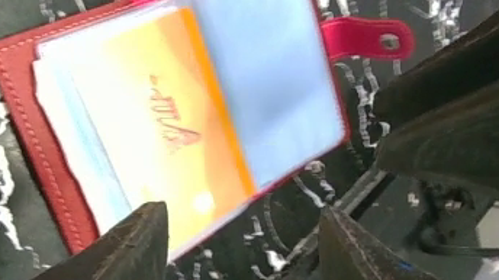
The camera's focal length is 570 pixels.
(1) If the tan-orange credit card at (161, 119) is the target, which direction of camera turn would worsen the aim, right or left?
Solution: right
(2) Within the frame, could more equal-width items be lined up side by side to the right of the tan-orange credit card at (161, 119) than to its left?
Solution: yes
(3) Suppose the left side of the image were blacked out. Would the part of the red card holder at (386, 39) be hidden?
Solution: no
